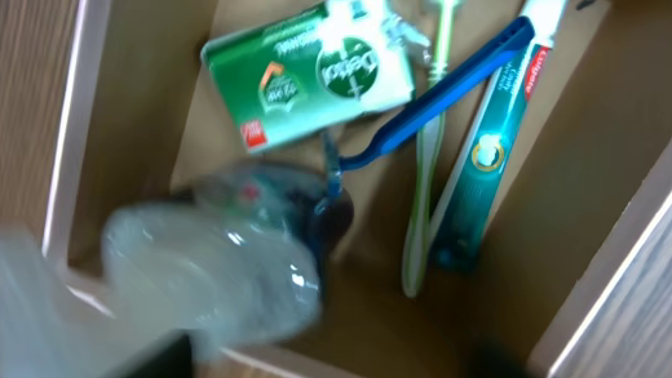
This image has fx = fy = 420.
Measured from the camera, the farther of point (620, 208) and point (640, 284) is point (640, 284).
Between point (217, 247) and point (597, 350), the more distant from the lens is point (597, 350).
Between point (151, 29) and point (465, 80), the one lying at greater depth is point (465, 80).
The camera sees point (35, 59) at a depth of 238 millimetres.
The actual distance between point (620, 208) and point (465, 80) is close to 88 millimetres.
